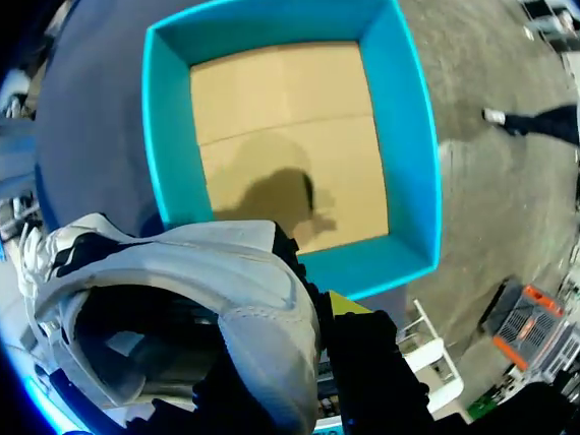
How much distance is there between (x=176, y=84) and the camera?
8.73 inches

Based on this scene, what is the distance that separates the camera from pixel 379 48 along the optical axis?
0.210 meters

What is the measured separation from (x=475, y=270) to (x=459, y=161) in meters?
1.085

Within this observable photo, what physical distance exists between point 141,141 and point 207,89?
0.481 feet

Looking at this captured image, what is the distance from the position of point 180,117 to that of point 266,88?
134 mm

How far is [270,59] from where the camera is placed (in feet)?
0.884

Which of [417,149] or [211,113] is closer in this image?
[417,149]

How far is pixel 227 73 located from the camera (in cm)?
27.2

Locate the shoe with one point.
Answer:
(177,269)

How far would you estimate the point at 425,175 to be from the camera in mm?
212

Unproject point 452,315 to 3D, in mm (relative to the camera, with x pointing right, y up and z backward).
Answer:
(1585, -1009, -1517)

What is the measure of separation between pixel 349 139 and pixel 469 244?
171.8 centimetres

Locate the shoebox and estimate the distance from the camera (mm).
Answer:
(167, 116), 201 mm

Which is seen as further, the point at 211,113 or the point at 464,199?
the point at 464,199

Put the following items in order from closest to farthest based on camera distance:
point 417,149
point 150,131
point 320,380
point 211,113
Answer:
point 150,131 → point 417,149 → point 211,113 → point 320,380

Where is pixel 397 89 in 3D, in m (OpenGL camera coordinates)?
(0.133, 0.164, -0.213)

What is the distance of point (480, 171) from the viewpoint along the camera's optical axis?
3.700 ft

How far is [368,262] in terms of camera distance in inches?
11.14

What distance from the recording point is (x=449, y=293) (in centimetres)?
141.7
